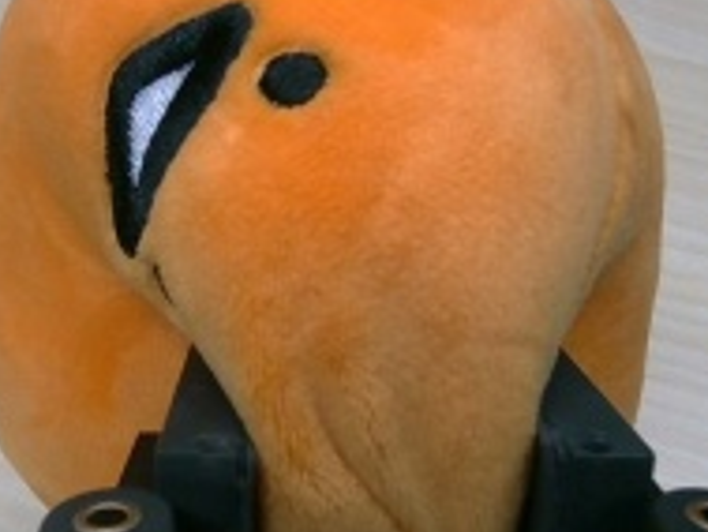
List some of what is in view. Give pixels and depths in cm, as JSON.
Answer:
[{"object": "orange plush toy", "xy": [331, 204], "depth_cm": 7.0}]

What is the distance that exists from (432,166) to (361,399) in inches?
0.82

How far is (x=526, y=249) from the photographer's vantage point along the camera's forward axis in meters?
0.071

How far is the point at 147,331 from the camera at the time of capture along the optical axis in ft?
0.295

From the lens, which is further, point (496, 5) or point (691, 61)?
point (691, 61)

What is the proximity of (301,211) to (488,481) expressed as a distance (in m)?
0.030

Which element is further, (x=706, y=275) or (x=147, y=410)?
(x=706, y=275)

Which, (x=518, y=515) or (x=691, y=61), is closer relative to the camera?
(x=518, y=515)

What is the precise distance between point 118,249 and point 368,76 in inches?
1.23

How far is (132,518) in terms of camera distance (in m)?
0.068

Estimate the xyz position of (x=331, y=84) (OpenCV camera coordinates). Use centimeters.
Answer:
(-0.2, -1.6, 7.3)

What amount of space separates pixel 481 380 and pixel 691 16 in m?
0.362

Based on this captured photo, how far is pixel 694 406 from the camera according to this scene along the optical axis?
24.7cm

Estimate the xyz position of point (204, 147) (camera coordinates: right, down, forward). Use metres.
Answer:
(-0.014, -0.011, 0.075)

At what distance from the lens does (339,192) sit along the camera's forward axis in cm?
7.0

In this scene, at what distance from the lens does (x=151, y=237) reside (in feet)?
0.255

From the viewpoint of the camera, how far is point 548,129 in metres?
0.073

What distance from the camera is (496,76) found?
0.072m
